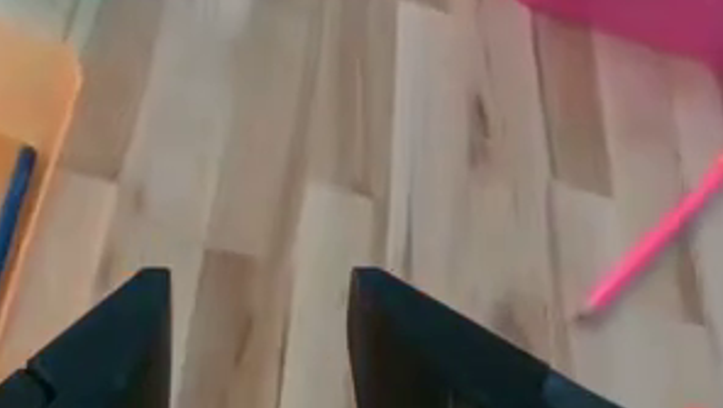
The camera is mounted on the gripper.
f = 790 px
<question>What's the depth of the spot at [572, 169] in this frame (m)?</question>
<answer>~0.47 m</answer>
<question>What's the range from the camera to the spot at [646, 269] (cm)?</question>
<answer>~46 cm</answer>
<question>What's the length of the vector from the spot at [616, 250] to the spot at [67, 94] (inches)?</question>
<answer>~12 in</answer>
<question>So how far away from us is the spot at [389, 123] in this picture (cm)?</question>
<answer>~43 cm</answer>
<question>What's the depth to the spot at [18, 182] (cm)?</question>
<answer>~33 cm</answer>
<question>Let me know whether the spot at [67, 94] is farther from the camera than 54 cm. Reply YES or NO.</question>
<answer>NO</answer>
